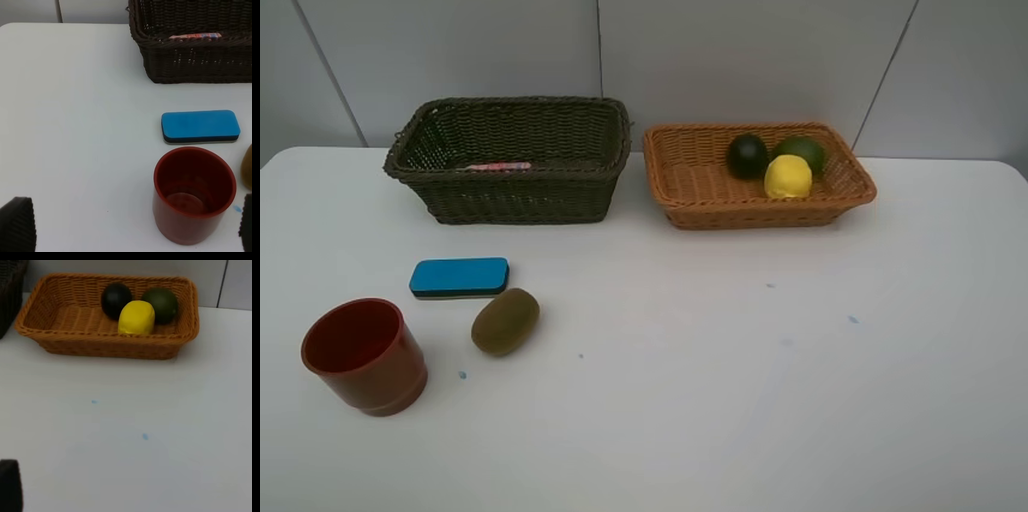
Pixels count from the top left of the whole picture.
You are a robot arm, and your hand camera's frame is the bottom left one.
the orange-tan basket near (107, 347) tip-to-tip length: 29 centimetres
